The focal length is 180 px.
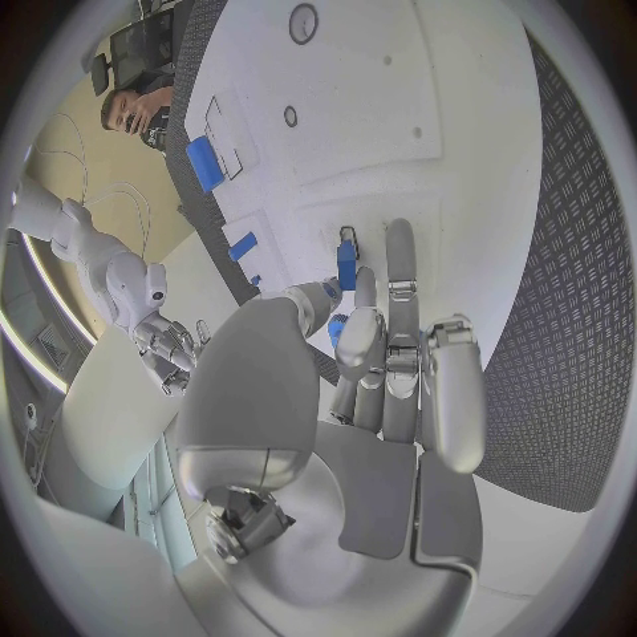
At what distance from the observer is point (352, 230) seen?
117mm

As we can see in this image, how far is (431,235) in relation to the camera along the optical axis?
0.277 ft

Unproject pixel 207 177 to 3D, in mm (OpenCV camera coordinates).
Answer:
(-149, -152, 178)

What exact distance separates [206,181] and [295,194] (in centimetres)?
14.8

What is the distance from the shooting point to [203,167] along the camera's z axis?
0.170 metres

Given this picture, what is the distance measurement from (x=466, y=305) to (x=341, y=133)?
11.3 centimetres

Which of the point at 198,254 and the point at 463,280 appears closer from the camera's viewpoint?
the point at 463,280

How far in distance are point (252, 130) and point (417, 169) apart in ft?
0.469

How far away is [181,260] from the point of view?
3.808 ft

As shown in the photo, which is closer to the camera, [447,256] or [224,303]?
[447,256]

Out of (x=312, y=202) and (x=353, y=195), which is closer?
(x=353, y=195)

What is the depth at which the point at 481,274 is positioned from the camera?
0.078 metres

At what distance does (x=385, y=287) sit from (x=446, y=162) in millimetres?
83

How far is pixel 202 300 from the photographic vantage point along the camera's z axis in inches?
51.96

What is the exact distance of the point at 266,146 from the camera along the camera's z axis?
0.124 m

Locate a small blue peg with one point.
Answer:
(347, 256)

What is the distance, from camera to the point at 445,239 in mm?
83

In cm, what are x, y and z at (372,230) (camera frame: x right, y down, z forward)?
(3.2, -4.8, 10.8)
